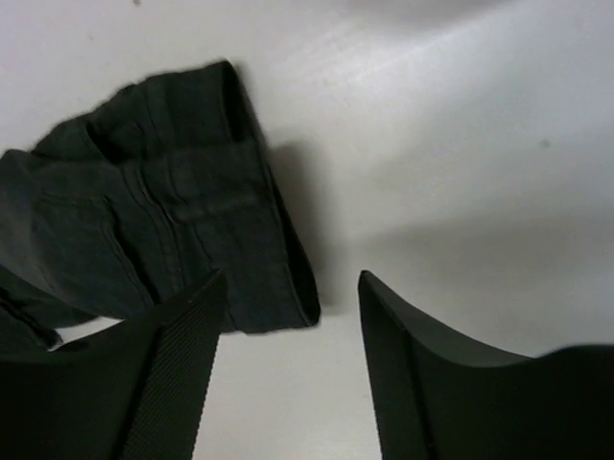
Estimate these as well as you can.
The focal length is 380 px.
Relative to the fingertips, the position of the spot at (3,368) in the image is lower.
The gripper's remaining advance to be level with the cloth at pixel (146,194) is 8.1 cm.
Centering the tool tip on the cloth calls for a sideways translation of 9.0 cm left.
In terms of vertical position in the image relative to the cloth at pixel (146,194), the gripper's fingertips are further down.
